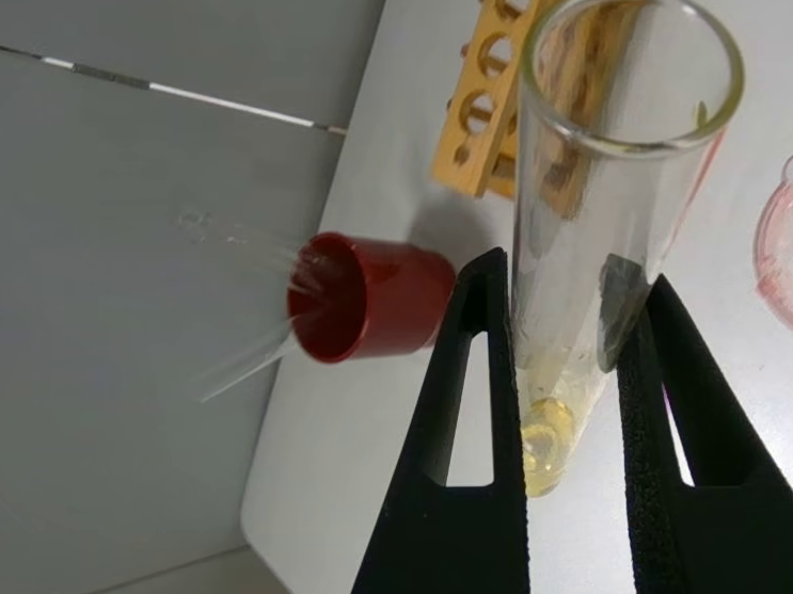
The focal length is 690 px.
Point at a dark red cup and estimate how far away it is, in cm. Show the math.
Position in the image: (373, 286)
Edge pixels: (360, 356), (378, 240)
Size in the image = √((378 − 360)² + (356 − 240)²) = 117 px
Physical size ≈ 7.2 cm
Distance from the camera = focal length × physical size ÷ size in the image = 690 × 7.2 ÷ 117 = 42.5 cm
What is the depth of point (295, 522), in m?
0.59
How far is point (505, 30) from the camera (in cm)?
34.5
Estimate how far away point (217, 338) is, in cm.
55.7
